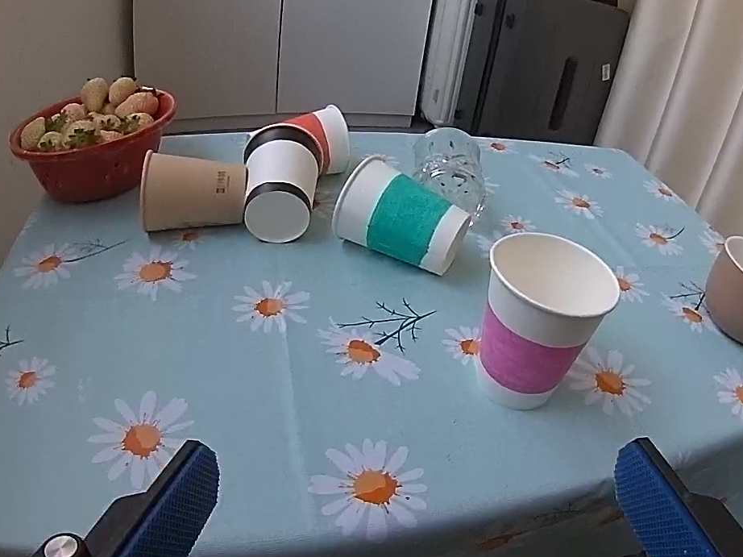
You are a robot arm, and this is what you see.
Input: Is the teal-banded paper cup seen at (383, 209) narrow enough for a parallel gripper with a 11 centimeters stroke?
A. Yes
B. No
Output: A
Input: To end up at the pink-banded paper cup seen at (540, 279), should the teal-banded paper cup seen at (383, 209) be nudged left or right?
A. left
B. right
Output: B
Input: Looking at this image, is the pink-banded paper cup seen at (540, 279) too wide for a gripper whose fingers open to 4.3 centimeters?
A. No
B. Yes
Output: B
